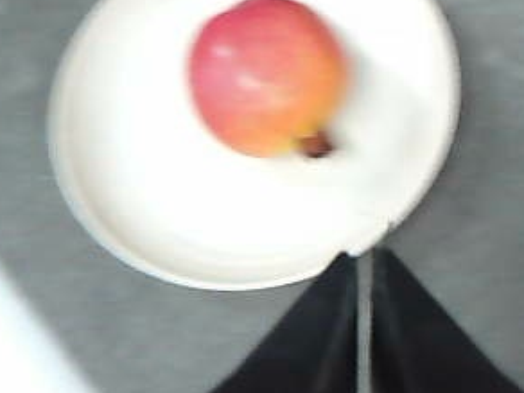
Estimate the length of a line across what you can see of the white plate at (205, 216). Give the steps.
True size ≈ 20.5 cm
Edges: (51, 106), (458, 106)
Size in pixels = 458 - 51 = 407 px
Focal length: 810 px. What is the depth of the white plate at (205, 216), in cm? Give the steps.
Depth = focal length · true size / size in pixels = 810 · 20.5 / 407 = 40.8 cm
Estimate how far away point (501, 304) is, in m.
0.38
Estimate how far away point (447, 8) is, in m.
0.46
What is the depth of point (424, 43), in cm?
42.6
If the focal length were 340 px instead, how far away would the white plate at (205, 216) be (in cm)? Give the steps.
Depth = focal length · true size / size in pixels = 340 · 20.5 / 407 = 17.1 cm
